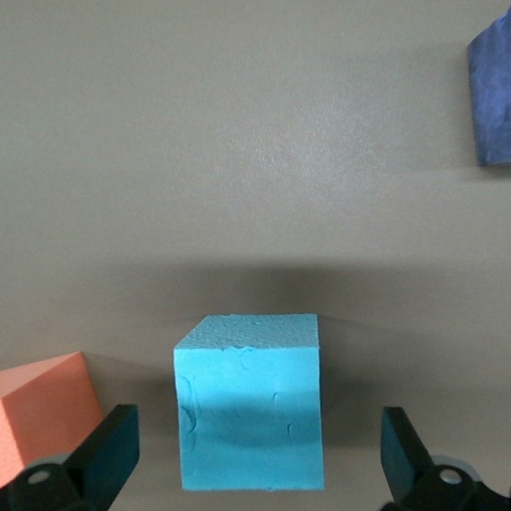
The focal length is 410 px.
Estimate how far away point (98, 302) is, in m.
0.22
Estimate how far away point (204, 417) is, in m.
0.16
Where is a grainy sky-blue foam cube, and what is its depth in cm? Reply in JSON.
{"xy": [247, 369], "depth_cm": 16.0}
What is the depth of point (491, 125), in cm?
18.9
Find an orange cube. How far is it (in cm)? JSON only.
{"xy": [18, 415], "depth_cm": 17.1}
